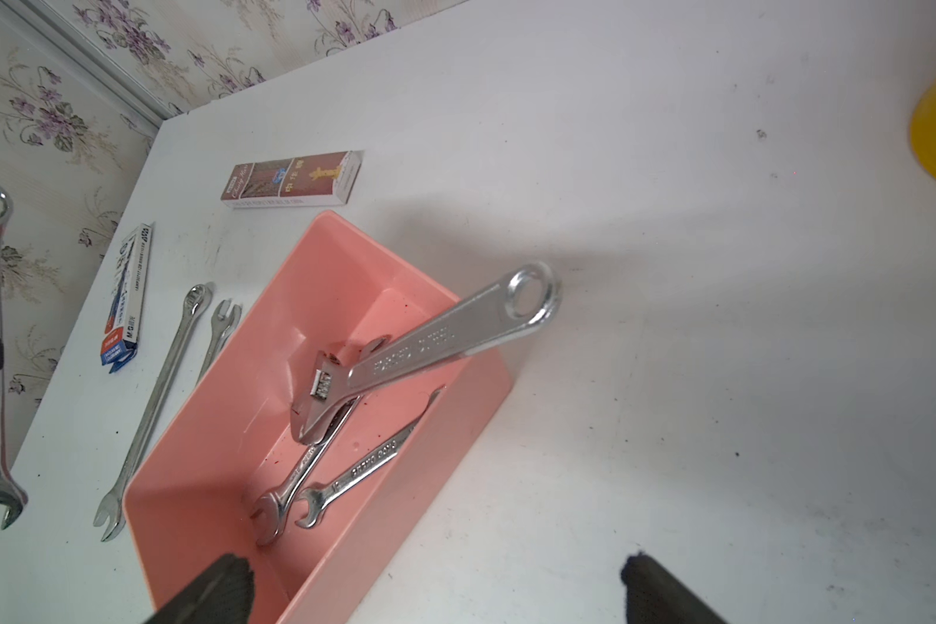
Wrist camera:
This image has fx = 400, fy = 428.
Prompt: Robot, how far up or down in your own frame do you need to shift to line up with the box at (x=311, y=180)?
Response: A correction of 5.3 cm up.

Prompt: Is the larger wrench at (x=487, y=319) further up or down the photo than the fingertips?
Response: In the photo, the larger wrench at (x=487, y=319) appears further up.

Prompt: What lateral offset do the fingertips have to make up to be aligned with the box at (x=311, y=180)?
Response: It's 11.9 cm left.

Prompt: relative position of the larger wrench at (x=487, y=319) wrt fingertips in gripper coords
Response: Approximately 2.6 cm right, 2.5 cm up and 9.2 cm forward.

